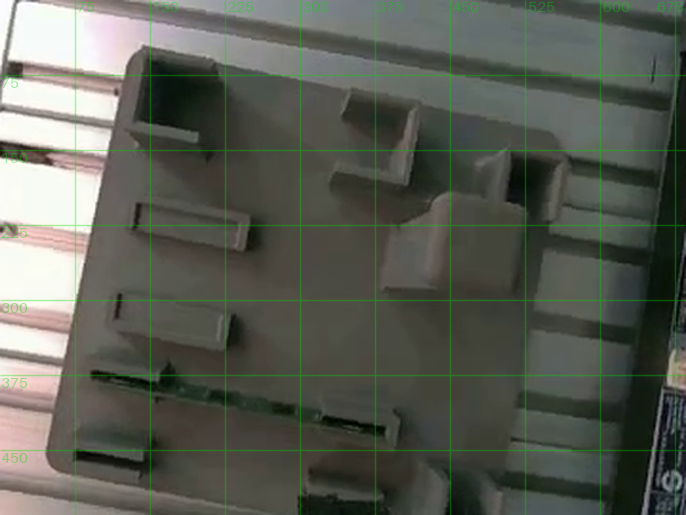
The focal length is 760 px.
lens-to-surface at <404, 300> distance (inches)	14
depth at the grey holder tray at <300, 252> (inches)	14
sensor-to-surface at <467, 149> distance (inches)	15
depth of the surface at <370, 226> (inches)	14
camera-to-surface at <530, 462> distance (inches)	15
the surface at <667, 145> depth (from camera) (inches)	15
